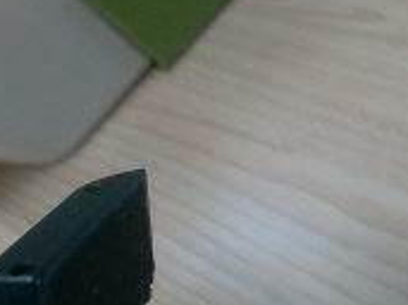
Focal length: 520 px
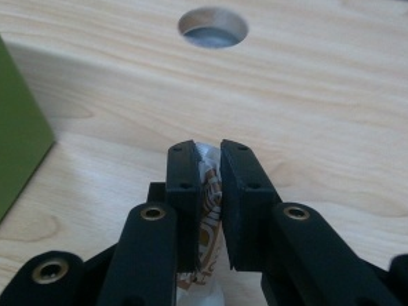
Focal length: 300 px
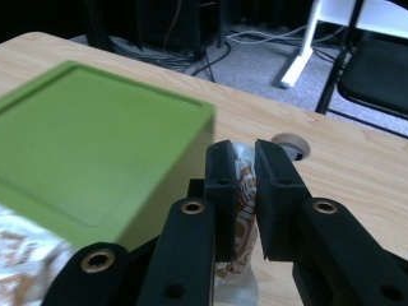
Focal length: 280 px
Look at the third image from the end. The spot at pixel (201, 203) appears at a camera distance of eight inches.
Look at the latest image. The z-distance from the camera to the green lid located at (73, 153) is seven inches.
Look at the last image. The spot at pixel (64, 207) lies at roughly five inches from the camera.
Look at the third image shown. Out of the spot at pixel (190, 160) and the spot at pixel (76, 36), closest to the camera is the spot at pixel (190, 160).
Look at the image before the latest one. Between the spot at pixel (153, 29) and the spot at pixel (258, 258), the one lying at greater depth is the spot at pixel (153, 29).
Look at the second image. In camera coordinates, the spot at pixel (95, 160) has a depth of six inches.
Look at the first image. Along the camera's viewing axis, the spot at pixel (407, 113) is eight inches out.
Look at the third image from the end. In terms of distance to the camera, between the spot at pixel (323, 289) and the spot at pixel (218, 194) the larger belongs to the spot at pixel (218, 194).
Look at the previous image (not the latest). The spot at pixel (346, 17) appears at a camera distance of nine inches.
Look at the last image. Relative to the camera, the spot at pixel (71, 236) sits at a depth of five inches.
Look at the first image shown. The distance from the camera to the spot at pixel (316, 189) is eight inches.
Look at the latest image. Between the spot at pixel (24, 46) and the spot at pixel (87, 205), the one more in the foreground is the spot at pixel (87, 205).
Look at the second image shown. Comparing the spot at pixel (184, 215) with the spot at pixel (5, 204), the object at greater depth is the spot at pixel (5, 204).
